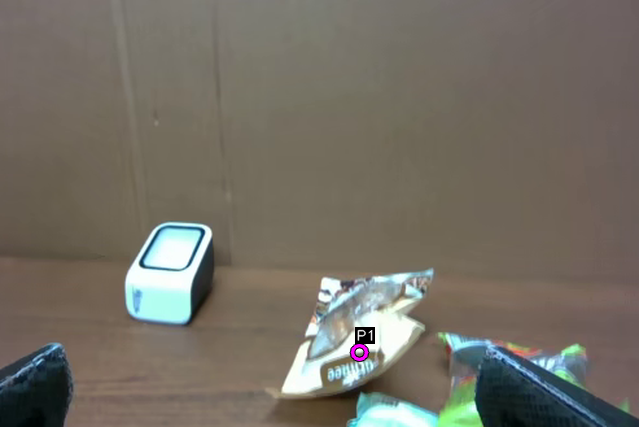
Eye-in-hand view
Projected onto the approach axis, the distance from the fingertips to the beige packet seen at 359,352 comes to 23 cm.
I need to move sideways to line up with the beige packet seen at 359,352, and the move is 8 cm to the right.
